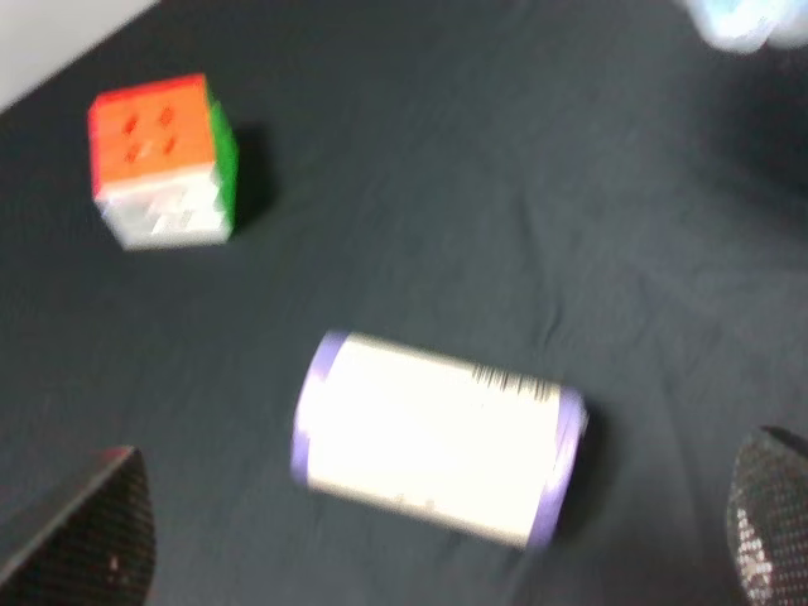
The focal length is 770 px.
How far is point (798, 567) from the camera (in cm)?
9.8
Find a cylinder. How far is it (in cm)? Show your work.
Location: (458, 445)
Opposite edges: (300, 398), (569, 474)
Apparent span = √((569 - 300)² + (474 - 398)²) = 280 px
Physical span ≈ 11.6 cm
Distance = focal length · physical span / apparent span = 770 · 11.6 / 280 = 31.9 cm
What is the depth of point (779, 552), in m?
0.10
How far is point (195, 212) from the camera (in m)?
0.40
